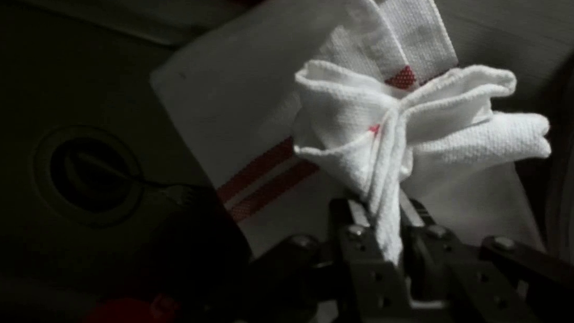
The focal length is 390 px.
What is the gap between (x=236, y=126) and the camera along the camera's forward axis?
20.3 centimetres

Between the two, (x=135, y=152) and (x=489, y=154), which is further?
(x=135, y=152)

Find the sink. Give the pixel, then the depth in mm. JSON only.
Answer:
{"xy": [22, 97], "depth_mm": 389}

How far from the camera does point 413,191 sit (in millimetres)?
167

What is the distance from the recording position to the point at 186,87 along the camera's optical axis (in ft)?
0.656

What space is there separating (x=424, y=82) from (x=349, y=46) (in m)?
0.039

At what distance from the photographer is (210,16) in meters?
0.192

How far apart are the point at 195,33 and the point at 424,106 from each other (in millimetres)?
116

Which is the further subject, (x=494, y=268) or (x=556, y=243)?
(x=556, y=243)

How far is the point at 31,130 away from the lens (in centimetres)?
40.4

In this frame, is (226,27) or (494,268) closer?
(494,268)

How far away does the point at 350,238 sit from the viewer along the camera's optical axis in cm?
12.5

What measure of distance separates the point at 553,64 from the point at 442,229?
12.7 centimetres

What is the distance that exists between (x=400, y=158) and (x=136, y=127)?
315 mm

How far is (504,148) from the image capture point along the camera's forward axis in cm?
15.1

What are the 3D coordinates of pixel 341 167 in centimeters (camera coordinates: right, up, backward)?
(2.2, -0.2, -15.3)

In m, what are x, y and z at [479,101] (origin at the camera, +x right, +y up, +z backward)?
(0.077, 0.024, -0.152)

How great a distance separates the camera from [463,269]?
3.94 inches
